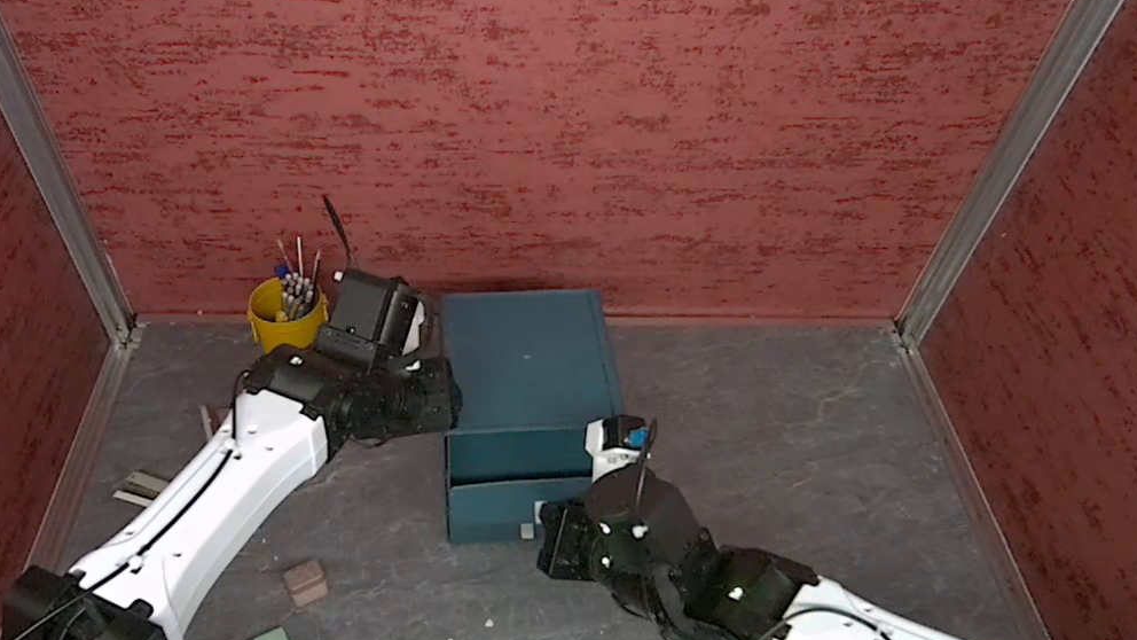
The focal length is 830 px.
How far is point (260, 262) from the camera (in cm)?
118.1
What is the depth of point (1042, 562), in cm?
99.5
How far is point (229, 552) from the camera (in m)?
0.526
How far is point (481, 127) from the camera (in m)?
1.017
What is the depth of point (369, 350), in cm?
64.2
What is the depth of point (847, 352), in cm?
121.3
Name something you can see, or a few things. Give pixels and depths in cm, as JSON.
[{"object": "pens in bucket", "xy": [296, 270], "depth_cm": 112.2}]
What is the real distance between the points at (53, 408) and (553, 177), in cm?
72.6
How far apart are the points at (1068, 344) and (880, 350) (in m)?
0.278
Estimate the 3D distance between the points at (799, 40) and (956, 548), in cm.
62.8
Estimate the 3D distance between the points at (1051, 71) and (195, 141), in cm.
101.0
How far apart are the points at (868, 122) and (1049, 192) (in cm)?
22.4
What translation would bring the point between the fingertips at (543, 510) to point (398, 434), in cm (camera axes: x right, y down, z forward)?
-13.7, -7.6, -4.0
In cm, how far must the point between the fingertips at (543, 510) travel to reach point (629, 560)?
20.6
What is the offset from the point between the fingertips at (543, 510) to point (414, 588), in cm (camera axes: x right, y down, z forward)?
-13.8, 11.2, 16.0
